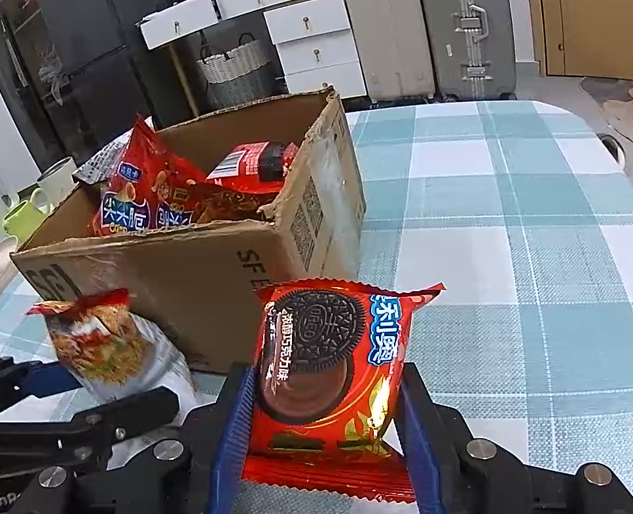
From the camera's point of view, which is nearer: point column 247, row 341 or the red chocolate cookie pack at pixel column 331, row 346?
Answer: Looks like the red chocolate cookie pack at pixel column 331, row 346.
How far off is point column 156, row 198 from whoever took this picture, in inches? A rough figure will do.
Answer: Roughly 8 inches from the viewpoint.
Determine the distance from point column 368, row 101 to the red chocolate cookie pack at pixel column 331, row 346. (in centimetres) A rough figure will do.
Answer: Approximately 192 centimetres.
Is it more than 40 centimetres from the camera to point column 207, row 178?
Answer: nope
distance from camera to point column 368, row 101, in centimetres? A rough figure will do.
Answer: Estimated at 185 centimetres.
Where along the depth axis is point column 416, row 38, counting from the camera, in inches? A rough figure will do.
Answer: It's 61 inches away.
